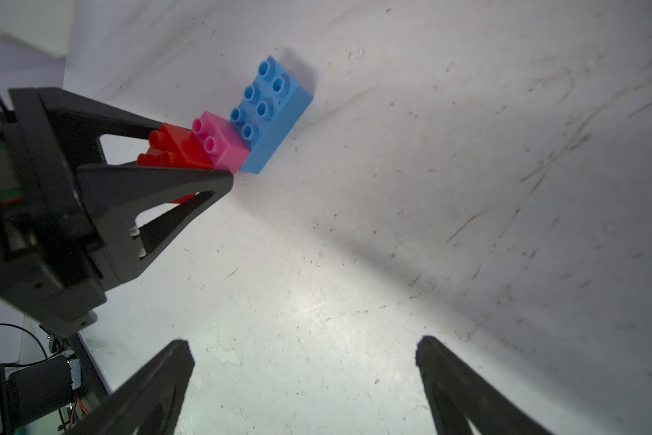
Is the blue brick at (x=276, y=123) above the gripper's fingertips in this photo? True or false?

True

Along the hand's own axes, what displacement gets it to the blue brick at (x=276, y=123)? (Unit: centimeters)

1.6 cm left, then 6.6 cm up, then 9.6 cm forward

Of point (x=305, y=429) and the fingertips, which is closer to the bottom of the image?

Point (x=305, y=429)

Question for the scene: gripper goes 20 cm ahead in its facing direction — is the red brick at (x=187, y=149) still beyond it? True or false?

False

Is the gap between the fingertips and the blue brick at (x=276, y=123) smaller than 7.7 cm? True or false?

False

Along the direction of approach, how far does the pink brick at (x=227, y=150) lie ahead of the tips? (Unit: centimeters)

7.9 cm

